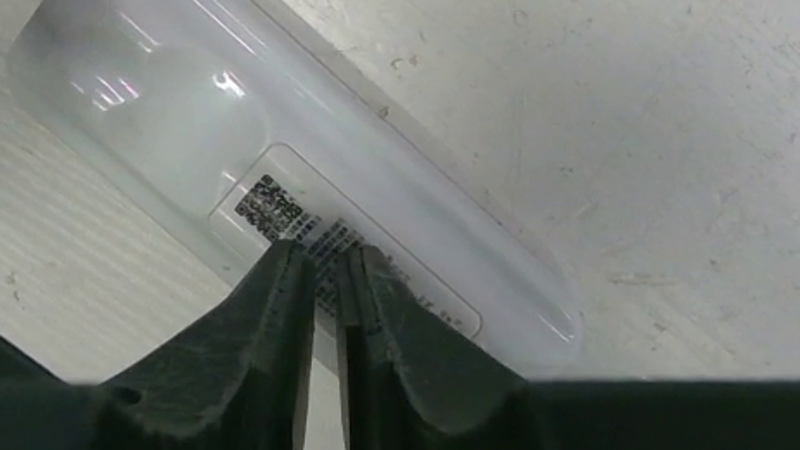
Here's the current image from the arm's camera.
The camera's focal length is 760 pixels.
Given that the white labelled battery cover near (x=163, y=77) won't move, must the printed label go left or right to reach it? left
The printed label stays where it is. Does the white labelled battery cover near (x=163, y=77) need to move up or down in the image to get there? down
